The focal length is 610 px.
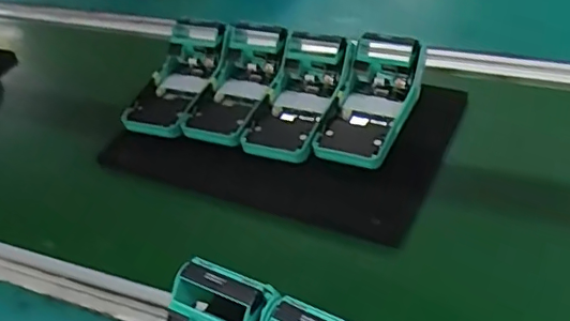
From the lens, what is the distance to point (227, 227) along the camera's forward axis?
1.018 m

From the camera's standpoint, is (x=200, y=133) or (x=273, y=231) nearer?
(x=200, y=133)

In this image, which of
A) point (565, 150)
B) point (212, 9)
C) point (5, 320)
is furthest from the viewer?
point (212, 9)

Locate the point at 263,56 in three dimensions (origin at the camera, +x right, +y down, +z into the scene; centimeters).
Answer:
(-2.7, -12.7, 73.7)

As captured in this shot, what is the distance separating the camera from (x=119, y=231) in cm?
88.5

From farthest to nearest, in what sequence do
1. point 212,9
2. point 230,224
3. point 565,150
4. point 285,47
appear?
point 212,9
point 230,224
point 285,47
point 565,150

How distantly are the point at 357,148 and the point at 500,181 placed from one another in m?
0.150

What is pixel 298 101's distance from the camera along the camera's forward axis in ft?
2.340

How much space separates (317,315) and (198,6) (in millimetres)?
904

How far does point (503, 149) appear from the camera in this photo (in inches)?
25.69

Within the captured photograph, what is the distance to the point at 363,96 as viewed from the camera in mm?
693

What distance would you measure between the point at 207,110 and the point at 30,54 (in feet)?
1.574

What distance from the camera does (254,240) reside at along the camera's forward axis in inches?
41.09

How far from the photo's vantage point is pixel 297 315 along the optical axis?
16.21 inches

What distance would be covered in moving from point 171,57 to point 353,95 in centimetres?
25.0

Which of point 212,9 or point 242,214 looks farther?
point 212,9

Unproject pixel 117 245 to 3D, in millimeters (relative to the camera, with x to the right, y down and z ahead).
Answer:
(-238, 121, 863)

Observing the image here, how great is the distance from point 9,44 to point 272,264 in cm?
56.3

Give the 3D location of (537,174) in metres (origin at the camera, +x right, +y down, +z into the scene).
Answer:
(0.260, 0.015, 0.627)

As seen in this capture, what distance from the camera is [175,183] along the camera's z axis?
0.903 meters

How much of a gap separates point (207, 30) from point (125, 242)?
0.323 metres

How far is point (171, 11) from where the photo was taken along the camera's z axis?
1.143m

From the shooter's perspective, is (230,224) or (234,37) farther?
(230,224)
